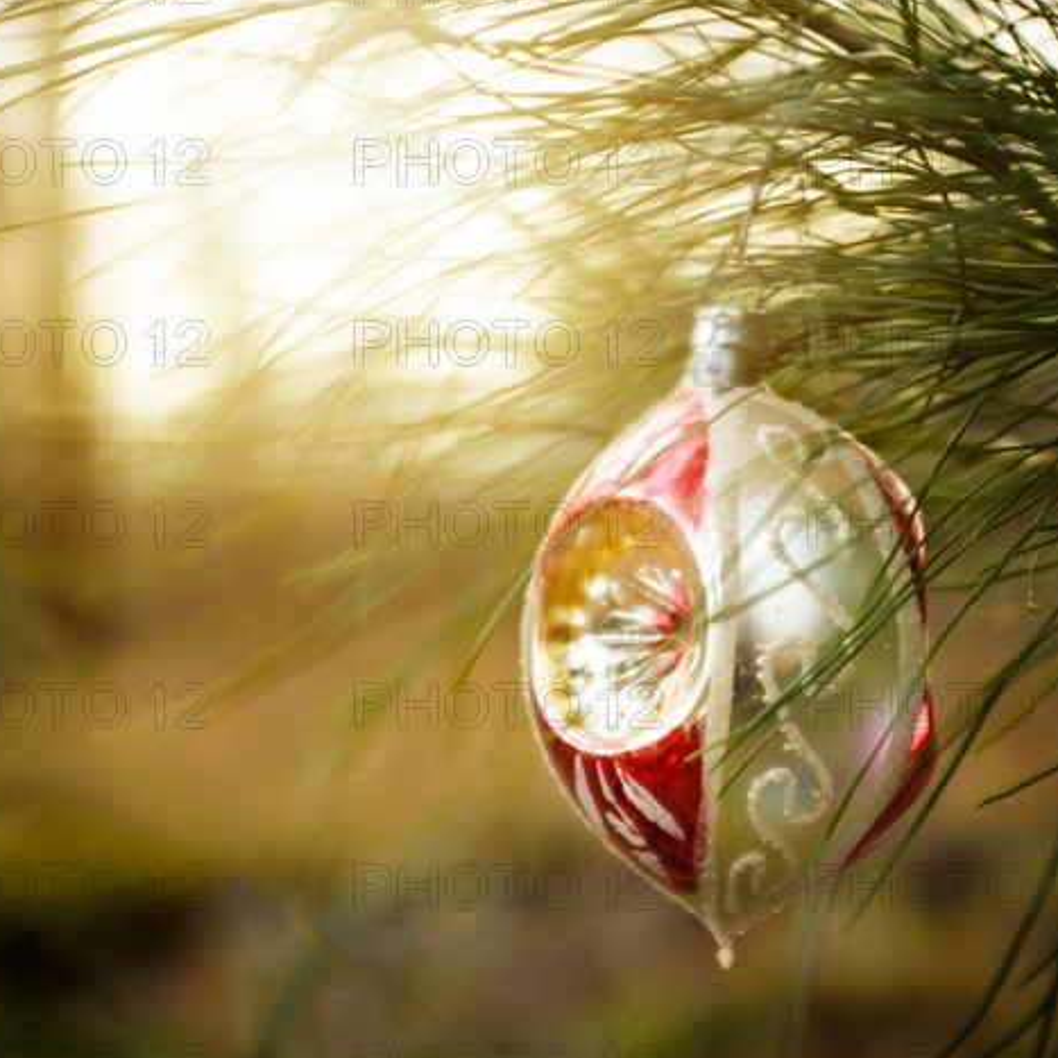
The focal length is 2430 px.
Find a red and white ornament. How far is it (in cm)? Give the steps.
Pixel: (732, 644)
Endpoints: (723, 309), (728, 961)
Size in the image = √((728 - 723)² + (961 - 309)²) = 652 px
Physical size ≈ 10.4 cm
Depth = focal length × physical size / size in the image = 2430 × 10.4 / 652 = 38.8 cm
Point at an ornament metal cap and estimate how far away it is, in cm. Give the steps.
Pixel: (728, 347)
Endpoints: (698, 384), (757, 311)
Size in the image = √((757 - 698)² + (384 - 311)²) = 94 px
Physical size ≈ 1.5 cm
Depth = focal length × physical size / size in the image = 2430 × 1.5 / 94 = 38.8 cm
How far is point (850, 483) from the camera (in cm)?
38.2
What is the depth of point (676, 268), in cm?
43.8
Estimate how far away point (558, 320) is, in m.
0.453
